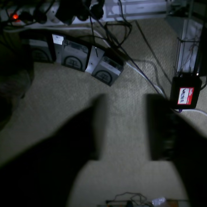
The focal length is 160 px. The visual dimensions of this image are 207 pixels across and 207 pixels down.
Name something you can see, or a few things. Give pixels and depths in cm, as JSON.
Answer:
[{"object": "red label", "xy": [185, 93], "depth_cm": 52.4}, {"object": "carpet floor", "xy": [62, 92], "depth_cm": 72.2}]

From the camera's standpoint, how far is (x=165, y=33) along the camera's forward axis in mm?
499

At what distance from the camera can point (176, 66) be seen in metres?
0.514

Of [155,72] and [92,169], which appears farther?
[92,169]

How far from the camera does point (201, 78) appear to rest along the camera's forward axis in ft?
1.643

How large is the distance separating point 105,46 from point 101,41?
20mm

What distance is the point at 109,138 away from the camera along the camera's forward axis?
2.814ft

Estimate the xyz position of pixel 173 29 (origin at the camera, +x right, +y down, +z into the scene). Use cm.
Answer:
(21.9, -23.4, 46.5)

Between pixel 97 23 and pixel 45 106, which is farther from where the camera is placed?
pixel 45 106

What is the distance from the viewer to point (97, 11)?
1.380 ft

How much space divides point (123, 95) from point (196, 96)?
29.2 cm

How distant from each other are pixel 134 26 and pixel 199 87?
1.008 feet

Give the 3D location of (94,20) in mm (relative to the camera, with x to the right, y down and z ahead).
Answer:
(-23, -225, 437)

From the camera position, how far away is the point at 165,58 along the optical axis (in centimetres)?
55.1

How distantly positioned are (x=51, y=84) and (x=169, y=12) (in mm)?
524

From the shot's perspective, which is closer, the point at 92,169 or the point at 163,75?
the point at 163,75

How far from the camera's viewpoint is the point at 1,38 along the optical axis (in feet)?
1.876

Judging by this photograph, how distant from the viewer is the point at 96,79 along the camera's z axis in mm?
648
